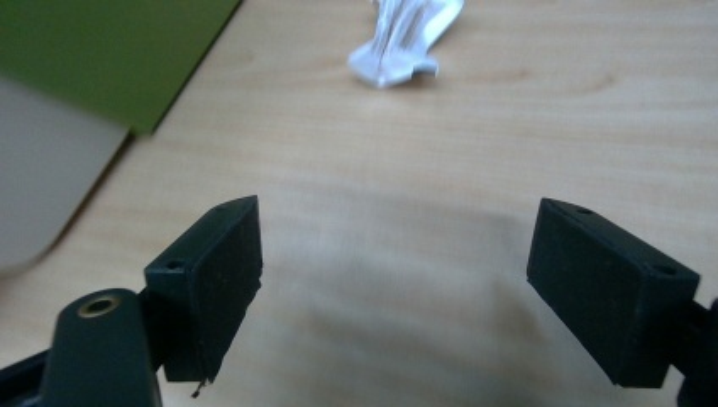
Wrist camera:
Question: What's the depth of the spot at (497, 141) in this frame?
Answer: ~14.2 centimeters

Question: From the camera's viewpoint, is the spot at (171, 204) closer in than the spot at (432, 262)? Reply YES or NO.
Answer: NO

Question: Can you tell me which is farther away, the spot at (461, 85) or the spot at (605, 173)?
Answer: The spot at (461, 85)

